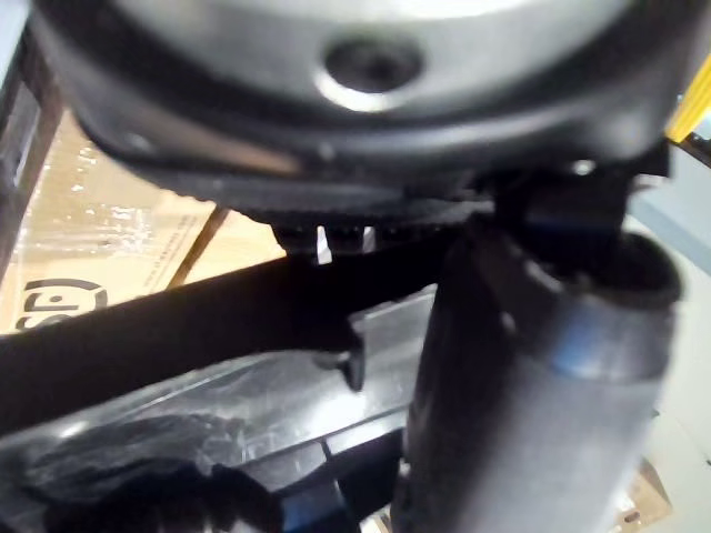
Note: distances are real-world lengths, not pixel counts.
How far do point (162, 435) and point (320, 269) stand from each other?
0.06 metres

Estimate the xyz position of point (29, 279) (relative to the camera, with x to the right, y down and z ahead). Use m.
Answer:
(-0.307, -0.004, 0.294)

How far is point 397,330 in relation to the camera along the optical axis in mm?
89

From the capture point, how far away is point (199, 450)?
0.08m

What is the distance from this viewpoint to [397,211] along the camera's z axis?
0.199 ft

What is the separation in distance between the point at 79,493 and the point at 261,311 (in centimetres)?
6.2

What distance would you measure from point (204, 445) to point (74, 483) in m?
0.03

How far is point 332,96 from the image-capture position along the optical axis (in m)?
0.04

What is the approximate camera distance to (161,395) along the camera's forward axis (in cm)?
7.4

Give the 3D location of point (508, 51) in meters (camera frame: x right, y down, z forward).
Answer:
(0.017, -0.028, 0.040)

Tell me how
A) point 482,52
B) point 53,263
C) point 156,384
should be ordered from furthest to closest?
1. point 53,263
2. point 156,384
3. point 482,52

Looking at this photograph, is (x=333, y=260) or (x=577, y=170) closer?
(x=577, y=170)

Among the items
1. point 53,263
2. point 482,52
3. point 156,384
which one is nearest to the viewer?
point 482,52

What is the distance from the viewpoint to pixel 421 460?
0.212ft

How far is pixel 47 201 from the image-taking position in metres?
0.26

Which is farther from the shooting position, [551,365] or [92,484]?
[92,484]

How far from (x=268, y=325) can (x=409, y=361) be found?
4.0 centimetres

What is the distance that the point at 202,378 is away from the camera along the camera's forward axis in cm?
7.5

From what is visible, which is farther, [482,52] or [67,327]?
[67,327]

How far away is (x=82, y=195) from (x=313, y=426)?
30.7 cm

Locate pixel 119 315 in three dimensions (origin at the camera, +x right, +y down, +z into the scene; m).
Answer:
(-0.061, 0.008, 0.081)

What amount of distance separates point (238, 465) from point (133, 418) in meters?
0.03

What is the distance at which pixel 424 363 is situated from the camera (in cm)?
6.7
